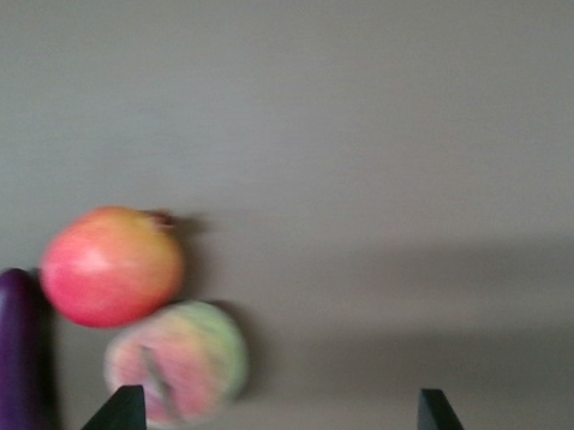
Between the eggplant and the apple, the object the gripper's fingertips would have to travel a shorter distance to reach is the apple.
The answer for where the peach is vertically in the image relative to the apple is down.
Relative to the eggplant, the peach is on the right in the image.
